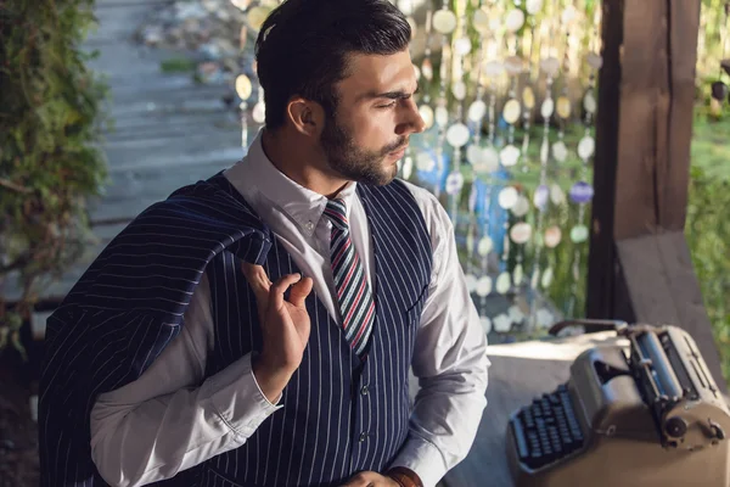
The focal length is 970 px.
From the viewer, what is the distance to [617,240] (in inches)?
100

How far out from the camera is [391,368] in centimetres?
147

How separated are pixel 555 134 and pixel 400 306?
4.05 metres

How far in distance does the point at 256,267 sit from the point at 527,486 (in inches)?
32.3

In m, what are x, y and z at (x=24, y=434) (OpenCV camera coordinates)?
(-1.27, 0.71, 3.63)

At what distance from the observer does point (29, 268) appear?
11.4 feet

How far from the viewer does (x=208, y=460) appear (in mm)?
1436

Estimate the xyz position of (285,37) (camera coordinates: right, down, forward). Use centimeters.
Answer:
(-11, -29, 137)

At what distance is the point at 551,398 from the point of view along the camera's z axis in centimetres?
200

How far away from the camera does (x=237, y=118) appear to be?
5.56 metres

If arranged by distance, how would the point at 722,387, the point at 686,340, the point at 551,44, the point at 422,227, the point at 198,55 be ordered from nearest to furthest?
1. the point at 422,227
2. the point at 686,340
3. the point at 722,387
4. the point at 551,44
5. the point at 198,55

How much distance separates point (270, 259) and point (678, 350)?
0.88m

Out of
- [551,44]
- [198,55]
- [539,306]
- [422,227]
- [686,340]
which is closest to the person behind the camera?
[422,227]

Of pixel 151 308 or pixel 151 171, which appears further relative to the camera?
pixel 151 171

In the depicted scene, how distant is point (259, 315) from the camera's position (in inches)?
49.6

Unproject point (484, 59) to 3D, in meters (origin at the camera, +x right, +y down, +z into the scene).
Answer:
(0.40, -0.62, 3.28)

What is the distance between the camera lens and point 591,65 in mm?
2494

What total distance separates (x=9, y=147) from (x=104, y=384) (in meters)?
2.12

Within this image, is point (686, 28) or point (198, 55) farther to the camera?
point (198, 55)

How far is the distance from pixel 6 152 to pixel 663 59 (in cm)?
207

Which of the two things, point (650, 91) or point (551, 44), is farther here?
point (551, 44)

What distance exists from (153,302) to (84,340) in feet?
0.39

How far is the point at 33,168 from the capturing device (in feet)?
10.7
